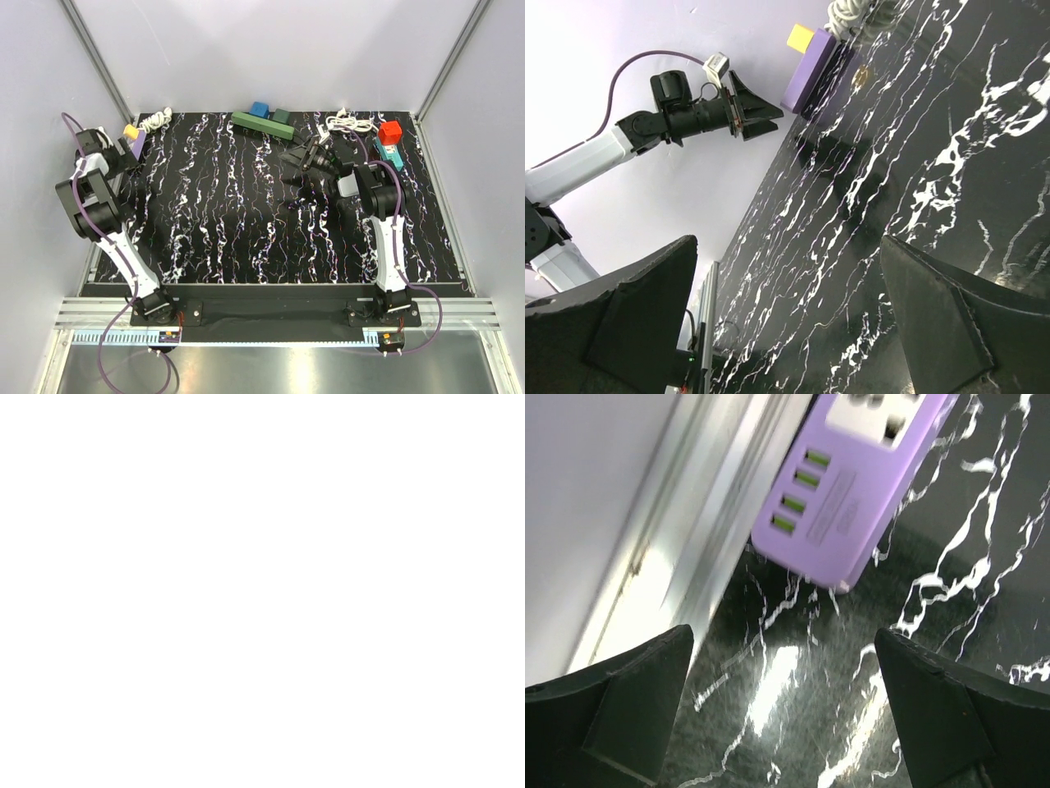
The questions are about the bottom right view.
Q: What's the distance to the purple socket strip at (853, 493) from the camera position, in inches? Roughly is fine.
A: Maybe 5 in.
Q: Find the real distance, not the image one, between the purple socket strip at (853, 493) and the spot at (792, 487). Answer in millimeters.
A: 26 mm or so.
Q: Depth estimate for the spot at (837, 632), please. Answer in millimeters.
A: About 191 mm from the camera.
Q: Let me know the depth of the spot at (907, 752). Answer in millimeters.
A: Maybe 111 mm.
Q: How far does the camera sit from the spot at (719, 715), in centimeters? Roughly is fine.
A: 19 cm or so.
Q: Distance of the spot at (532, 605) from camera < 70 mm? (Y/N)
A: N
